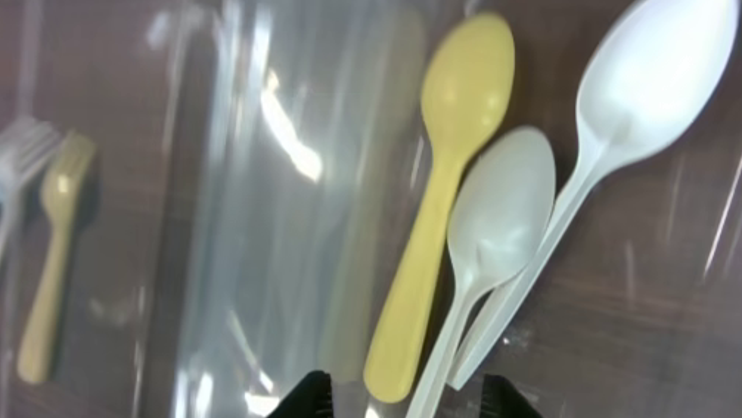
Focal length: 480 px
If I nudge the white spoon near (x=661, y=58) closer to the yellow spoon near (x=466, y=83), which way does it travel in the photo, left or right? Answer: Left
If the yellow spoon near (x=466, y=83) and the white spoon near (x=661, y=58) exchange spots in this image, where does the white spoon near (x=661, y=58) sit relative to the yellow spoon near (x=466, y=83), right or left? Answer: Left
